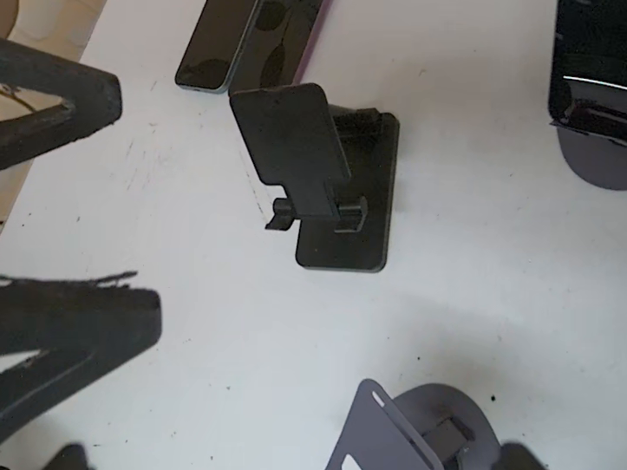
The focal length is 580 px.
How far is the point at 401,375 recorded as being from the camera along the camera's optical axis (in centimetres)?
39.2

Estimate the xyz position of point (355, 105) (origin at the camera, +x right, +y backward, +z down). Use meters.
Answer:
(0.034, -0.465, -0.100)

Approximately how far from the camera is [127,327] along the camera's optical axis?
0.140 m

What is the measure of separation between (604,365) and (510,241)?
0.082 m

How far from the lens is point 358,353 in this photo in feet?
1.342

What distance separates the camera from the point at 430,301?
39.5 centimetres

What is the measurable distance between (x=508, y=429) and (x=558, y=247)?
0.103 metres

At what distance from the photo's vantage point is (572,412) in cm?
34.3

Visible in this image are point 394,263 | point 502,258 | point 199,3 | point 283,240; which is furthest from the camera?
point 199,3

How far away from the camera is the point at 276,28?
0.524 m

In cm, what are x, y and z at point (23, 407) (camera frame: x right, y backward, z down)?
(-6.8, -13.9, 3.6)

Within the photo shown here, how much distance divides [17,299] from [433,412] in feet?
0.973

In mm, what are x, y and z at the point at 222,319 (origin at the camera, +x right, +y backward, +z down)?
(-72, -467, 58)

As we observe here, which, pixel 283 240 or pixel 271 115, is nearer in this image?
pixel 271 115

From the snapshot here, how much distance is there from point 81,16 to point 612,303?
668 millimetres

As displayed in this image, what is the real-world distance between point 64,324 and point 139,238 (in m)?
0.421

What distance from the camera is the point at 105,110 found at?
0.206 m

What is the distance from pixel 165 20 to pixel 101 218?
0.712 feet

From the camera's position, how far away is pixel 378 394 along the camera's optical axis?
30.1cm

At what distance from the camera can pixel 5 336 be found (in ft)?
0.394

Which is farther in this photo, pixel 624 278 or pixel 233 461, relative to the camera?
pixel 233 461

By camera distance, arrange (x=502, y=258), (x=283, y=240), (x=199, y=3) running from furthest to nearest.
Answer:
1. (x=199, y=3)
2. (x=283, y=240)
3. (x=502, y=258)

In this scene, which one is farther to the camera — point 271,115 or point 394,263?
point 394,263
